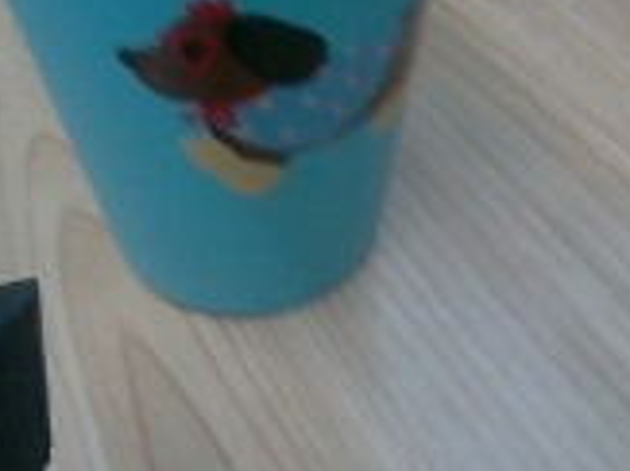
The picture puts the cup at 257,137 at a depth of 5 inches.
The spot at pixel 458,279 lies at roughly 7 inches from the camera.
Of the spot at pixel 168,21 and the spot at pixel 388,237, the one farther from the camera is the spot at pixel 388,237.
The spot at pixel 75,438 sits 6 inches from the camera.
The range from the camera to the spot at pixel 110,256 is 7 inches.
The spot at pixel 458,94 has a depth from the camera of 9 inches.
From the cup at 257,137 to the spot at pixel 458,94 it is 4 inches.
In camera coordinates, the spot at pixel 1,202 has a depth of 8 inches.
